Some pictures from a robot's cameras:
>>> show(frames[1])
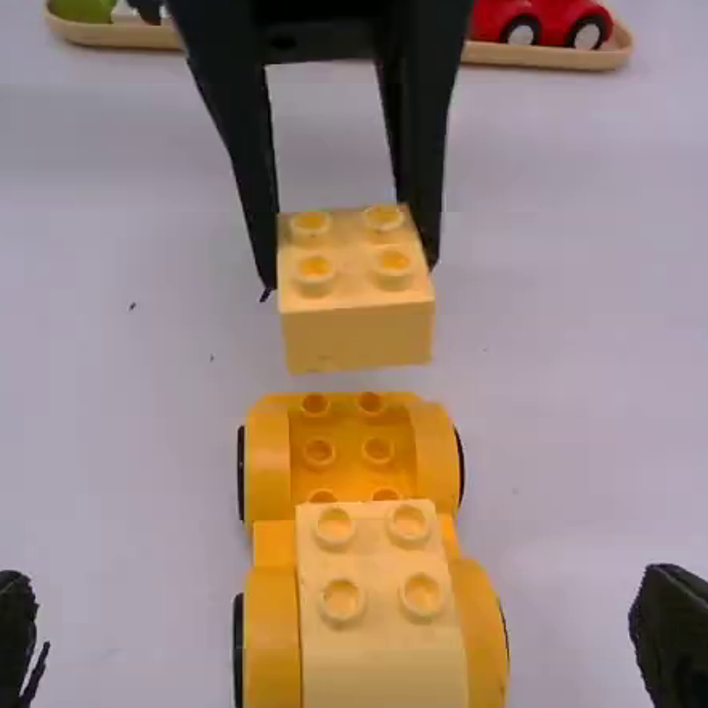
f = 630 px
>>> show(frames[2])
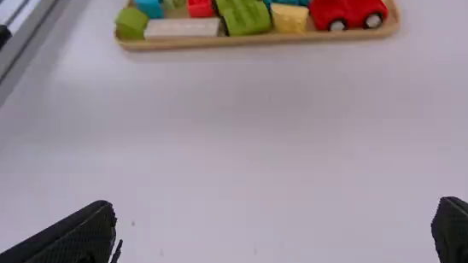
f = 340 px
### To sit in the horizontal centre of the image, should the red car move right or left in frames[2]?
Left

